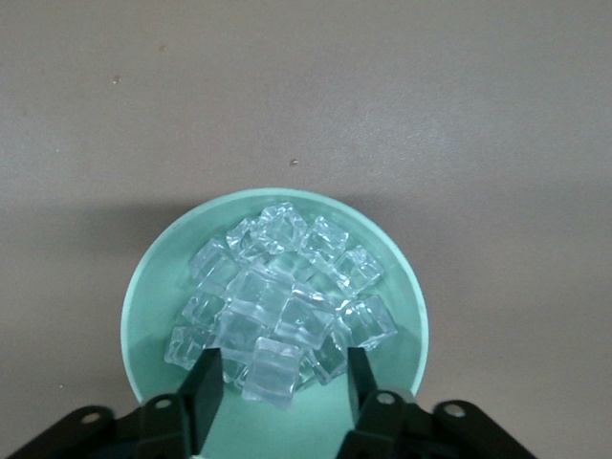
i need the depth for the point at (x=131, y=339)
About 16.3 cm.
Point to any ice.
(x=281, y=298)
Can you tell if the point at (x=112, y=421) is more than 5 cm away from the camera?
Yes.
